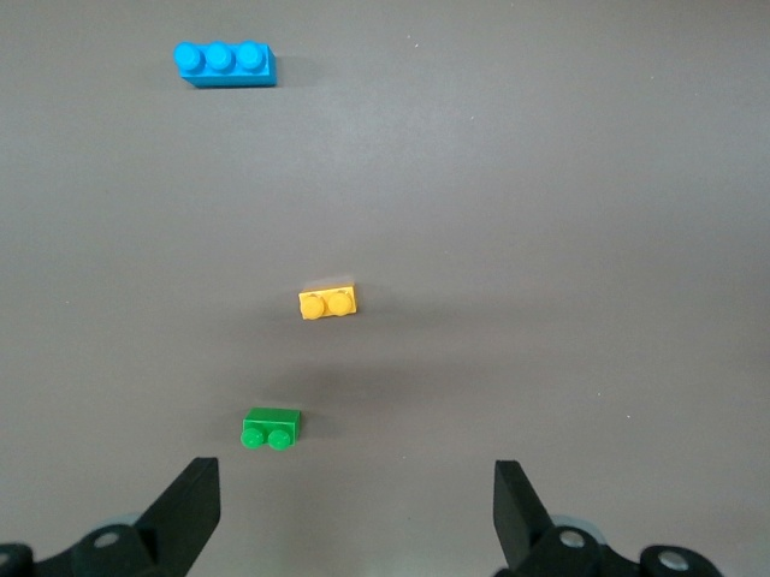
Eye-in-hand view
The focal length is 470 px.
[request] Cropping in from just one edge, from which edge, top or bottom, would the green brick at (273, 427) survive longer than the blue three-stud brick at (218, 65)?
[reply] top
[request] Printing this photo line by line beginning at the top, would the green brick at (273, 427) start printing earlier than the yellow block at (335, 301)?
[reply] no
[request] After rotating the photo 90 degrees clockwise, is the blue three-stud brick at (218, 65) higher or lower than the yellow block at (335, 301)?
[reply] higher
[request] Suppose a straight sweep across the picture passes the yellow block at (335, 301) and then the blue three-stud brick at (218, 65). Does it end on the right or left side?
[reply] left
